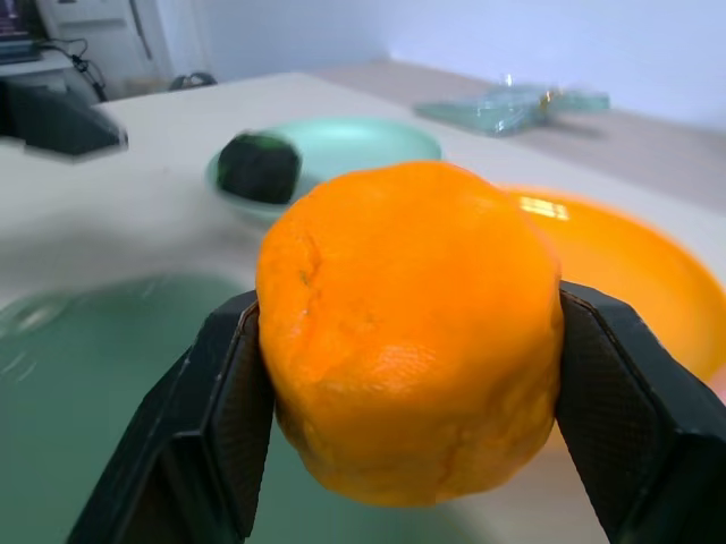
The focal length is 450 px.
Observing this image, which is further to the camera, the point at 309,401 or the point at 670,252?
the point at 670,252

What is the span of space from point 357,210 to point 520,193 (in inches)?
10.07

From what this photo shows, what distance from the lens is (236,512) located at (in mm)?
64

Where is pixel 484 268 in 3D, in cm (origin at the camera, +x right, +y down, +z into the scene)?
(2.1, 0.0, 7.3)

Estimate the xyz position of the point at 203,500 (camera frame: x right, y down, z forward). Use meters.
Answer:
(-0.021, 0.032, 0.061)

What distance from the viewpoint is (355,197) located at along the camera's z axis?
0.084 metres

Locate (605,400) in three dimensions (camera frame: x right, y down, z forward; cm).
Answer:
(3.8, 2.0, 6.8)

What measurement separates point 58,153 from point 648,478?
0.218 metres

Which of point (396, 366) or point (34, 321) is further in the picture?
point (34, 321)

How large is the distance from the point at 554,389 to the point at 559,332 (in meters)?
0.011

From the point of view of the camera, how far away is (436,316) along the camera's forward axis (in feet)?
0.223

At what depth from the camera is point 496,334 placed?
0.068 m

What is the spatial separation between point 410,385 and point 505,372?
0.053 ft

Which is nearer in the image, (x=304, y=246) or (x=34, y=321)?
(x=304, y=246)

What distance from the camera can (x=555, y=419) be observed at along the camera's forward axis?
8.4 centimetres

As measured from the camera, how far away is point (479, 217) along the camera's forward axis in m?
0.079

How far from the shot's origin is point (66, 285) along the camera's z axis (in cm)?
27.4

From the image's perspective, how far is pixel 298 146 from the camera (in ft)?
1.451

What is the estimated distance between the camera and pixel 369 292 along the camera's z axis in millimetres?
71

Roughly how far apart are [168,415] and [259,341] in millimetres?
21

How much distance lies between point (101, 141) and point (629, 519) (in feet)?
0.667
